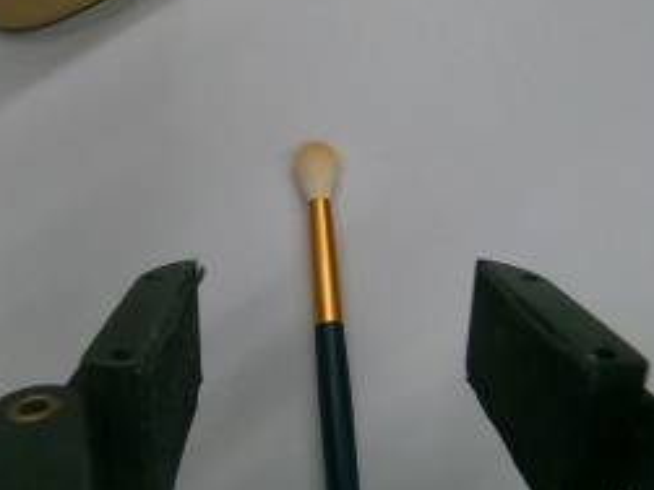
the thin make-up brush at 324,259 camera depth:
153 millimetres
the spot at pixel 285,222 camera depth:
160 millimetres
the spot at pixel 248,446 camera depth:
136 millimetres
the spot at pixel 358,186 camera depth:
166 millimetres
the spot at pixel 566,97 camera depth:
183 millimetres
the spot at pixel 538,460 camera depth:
82 millimetres
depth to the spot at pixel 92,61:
177 millimetres
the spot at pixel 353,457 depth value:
135 millimetres
